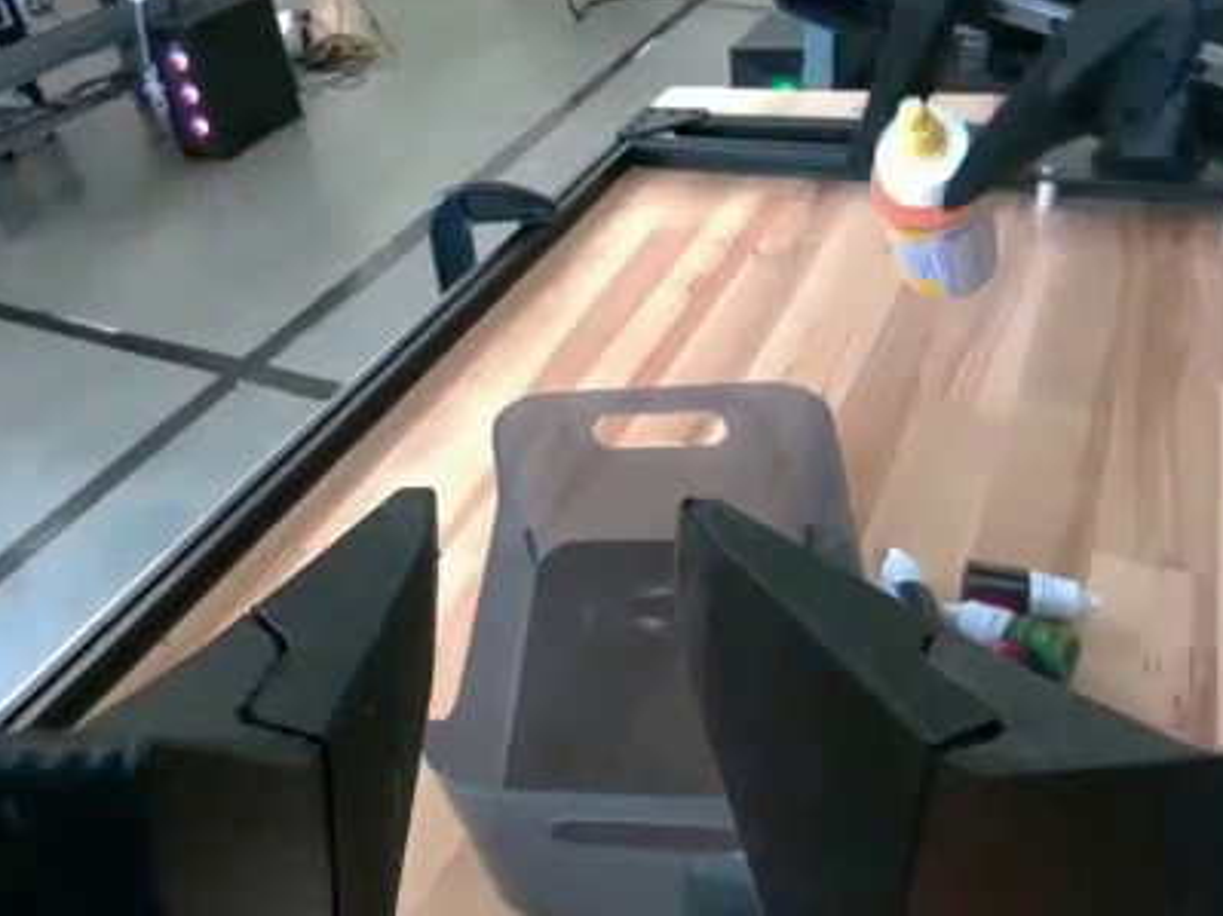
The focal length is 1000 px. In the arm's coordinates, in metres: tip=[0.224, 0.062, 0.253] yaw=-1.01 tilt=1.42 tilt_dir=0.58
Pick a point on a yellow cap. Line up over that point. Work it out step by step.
Yellow cap: pixel (918, 117)
Going straight down, the gripper lands: below the picture
Error right in the picture ~ 0.114 m
Error up in the picture ~ 0.202 m
Picture right, in the arm's axes = (cos(yaw), sin(yaw)) = (cos(-1.01), sin(-1.01)) = (0.532, -0.847)
Picture up, in the arm's axes = (-sin(yaw), cos(yaw)) = (0.847, 0.532)
Move = error right * picture right + error up * picture up = 0.114 * (0.532, -0.847) + 0.202 * (0.847, 0.532) = (0.232, 0.011) m
Target = tip + move = (0.224, 0.062) + (0.232, 0.011) = (0.456, 0.073) m
Distance to move = sqrt(0.232**2 + 0.011**2) = 0.232 m
Lined up before the move (within 0.02 m)? 0.232 >= 0.02, so no
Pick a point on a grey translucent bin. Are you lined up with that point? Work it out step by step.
Grey translucent bin: pixel (571, 749)
Going straight down, the gripper lands: below the picture
Error right in the picture ~ -0.009 m
Error up in the picture ~ 0.174 m
Picture right, in the arm's axes = (cos(yaw), sin(yaw)) = (cos(-1.01), sin(-1.01)) = (0.532, -0.847)
Picture up, in the arm's axes = (-sin(yaw), cos(yaw)) = (0.847, 0.532)
Move = error right * picture right + error up * picture up = -0.009 * (0.532, -0.847) + 0.174 * (0.847, 0.532) = (0.143, 0.100) m
Target = tip + move = (0.224, 0.062) + (0.143, 0.100) = (0.367, 0.162) m
Distance to move = sqrt(0.143**2 + 0.100**2) = 0.174 m
Lined up (within 0.02 m)? 0.174 >= 0.02, so no
